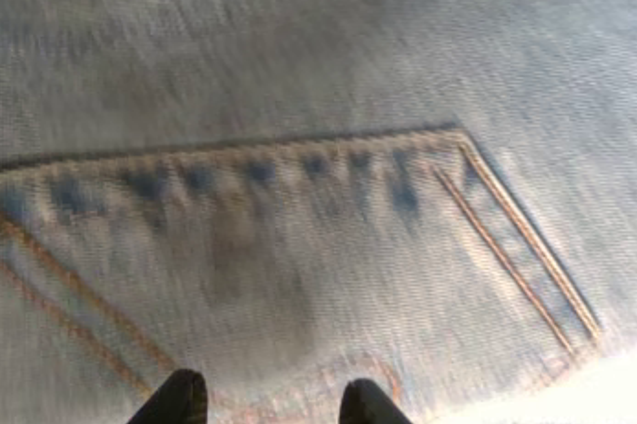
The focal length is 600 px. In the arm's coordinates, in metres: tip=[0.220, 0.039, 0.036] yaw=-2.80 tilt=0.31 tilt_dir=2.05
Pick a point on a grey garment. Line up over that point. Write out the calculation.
Grey garment: at (408, 131)
Going straight down, the gripper lands at: (266, 262)
Error right in the picture ≈ 0.026 m
Error up in the picture ≈ 0.024 m
Picture right, in the arm's axes = (cos(yaw), sin(yaw)) = (cos(-2.80), sin(-2.80)) = (-0.942, -0.335)
Picture up, in the arm's axes = (-sin(yaw), cos(yaw)) = (0.335, -0.942)
Move = error right * picture right + error up * picture up = 0.026 * (-0.942, -0.335) + 0.024 * (0.335, -0.942) = (-0.016, -0.031) m
Target = tip + move = (0.220, 0.039) + (-0.016, -0.031) = (0.204, 0.008) m
Length of the move = sqrt((-0.016)^2 + (-0.031)^2) = 0.035 m
Lined up to begin with (within 0.02 m)? 0.035 >= 0.02, so no
